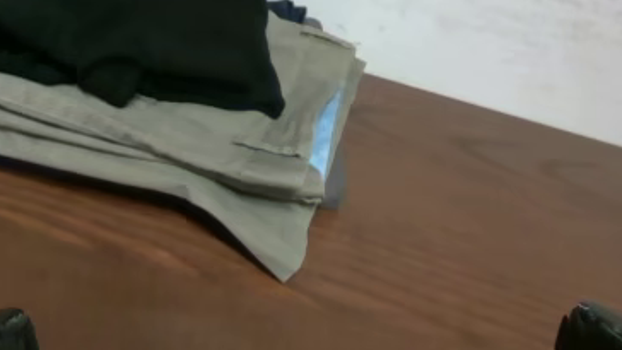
> depth from camera for the surface at (482,24)
No need to be exact.
56 centimeters.
> The surface at (573,26) is how far from the camera? No need to be exact.
56 centimeters.
> Work out which of the surface at (402,256) and the surface at (86,79) is closer to the camera.
The surface at (86,79).
> How far off is the surface at (421,272) from whoever took this picture? No need to be exact.
37 centimeters.
